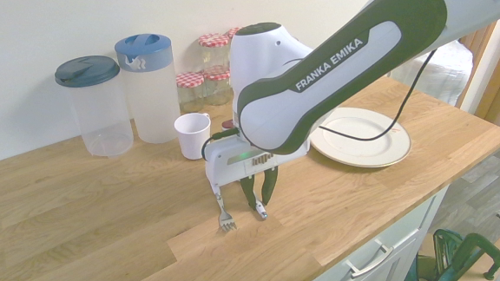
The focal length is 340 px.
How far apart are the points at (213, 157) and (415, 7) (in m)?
0.354
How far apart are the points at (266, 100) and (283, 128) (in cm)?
3.8
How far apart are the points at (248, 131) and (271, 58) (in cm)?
12.3
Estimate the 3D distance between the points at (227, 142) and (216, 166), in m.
0.044
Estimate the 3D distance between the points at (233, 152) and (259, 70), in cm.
14.7
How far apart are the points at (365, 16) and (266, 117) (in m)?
0.145
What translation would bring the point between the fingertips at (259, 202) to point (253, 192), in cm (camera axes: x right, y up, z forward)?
-1.3, 2.7, -4.0
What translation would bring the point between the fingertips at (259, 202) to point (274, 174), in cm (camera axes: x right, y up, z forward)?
2.8, 5.9, -3.7
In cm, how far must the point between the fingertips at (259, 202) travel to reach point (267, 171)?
7.9
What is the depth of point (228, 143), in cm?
55.3
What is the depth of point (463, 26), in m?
0.295
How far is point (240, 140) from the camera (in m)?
0.558
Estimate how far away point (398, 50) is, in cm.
30.1
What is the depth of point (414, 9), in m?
0.284
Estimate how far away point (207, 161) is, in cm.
56.7
